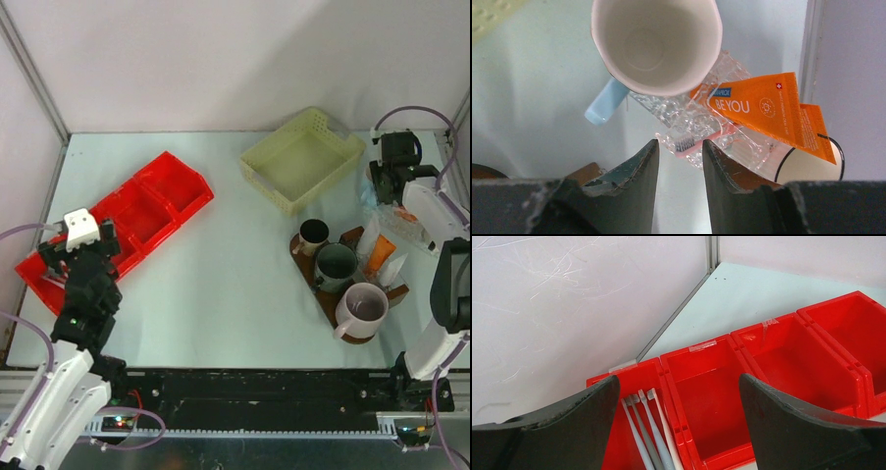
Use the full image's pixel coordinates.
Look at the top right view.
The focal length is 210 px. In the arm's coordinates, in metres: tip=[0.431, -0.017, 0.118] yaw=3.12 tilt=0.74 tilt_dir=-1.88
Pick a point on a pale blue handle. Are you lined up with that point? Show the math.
Pale blue handle: at (606, 101)
Spot straight below the gripper: (656, 116)
Error right in the picture ≈ -0.049 m
Error up in the picture ≈ 0.029 m
Picture right, in the arm's axes = (cos(yaw), sin(yaw)) = (cos(3.12), sin(3.12)) = (-1.000, 0.022)
Picture up, in the arm's axes = (-sin(yaw), cos(yaw)) = (-0.022, -1.000)
Move = error right * picture right + error up * picture up = -0.049 * (-1.000, 0.022) + 0.029 * (-0.022, -1.000) = (0.048, -0.030) m
Goal = tip + move = (0.431, -0.017) + (0.048, -0.030) = (0.479, -0.047) m
Length of the move = sqrt(0.048^2 + (-0.030)^2) = 0.057 m
Lined up (within 0.02 m)? 0.057 >= 0.02, so no
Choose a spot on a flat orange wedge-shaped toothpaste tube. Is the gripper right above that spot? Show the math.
Flat orange wedge-shaped toothpaste tube: at (757, 109)
Spot straight below the gripper: (656, 116)
Error right in the picture ≈ 0.055 m
Error up in the picture ≈ 0.022 m
Picture right, in the arm's axes = (cos(yaw), sin(yaw)) = (cos(3.12), sin(3.12)) = (-1.000, 0.022)
Picture up, in the arm's axes = (-sin(yaw), cos(yaw)) = (-0.022, -1.000)
Move = error right * picture right + error up * picture up = 0.055 * (-1.000, 0.022) + 0.022 * (-0.022, -1.000) = (-0.055, -0.021) m
Goal = tip + move = (0.431, -0.017) + (-0.055, -0.021) = (0.376, -0.038) m
Length of the move = sqrt((-0.055)^2 + (-0.021)^2) = 0.059 m
Lined up (within 0.02 m)? 0.059 >= 0.02, so no
